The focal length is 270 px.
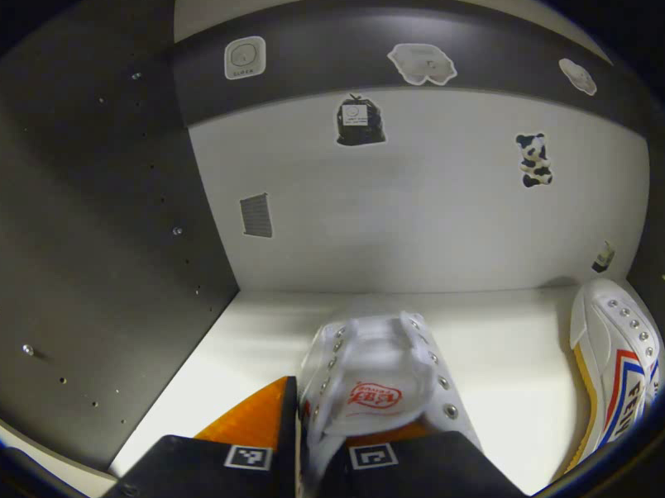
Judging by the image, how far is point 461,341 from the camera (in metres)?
0.180

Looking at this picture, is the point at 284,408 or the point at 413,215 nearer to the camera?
the point at 284,408

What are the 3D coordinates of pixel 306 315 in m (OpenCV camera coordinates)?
(-0.023, 0.069, 0.231)

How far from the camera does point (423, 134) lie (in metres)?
0.161

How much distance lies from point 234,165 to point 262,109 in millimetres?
58

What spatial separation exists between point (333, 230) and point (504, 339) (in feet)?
0.583

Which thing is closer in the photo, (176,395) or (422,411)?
(422,411)

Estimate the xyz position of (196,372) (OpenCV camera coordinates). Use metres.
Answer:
(-0.108, 0.114, 0.172)

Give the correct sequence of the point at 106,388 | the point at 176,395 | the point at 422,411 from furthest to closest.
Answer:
the point at 176,395
the point at 106,388
the point at 422,411

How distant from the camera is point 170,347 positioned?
0.167m

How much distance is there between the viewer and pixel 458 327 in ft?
0.638

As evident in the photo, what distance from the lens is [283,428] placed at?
2.84 inches

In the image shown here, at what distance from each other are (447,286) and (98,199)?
0.282m

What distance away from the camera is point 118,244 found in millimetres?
129

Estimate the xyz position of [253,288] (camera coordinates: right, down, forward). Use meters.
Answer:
(-0.083, 0.048, 0.267)

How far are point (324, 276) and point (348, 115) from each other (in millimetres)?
158

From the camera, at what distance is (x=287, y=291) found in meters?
0.262

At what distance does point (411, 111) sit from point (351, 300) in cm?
18.8

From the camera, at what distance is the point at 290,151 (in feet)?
0.602

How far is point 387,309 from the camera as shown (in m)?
0.225

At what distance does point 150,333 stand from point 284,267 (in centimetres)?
13.8

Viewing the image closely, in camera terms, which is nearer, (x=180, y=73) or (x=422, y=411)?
(x=422, y=411)

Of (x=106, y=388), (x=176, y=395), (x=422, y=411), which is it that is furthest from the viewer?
(x=176, y=395)
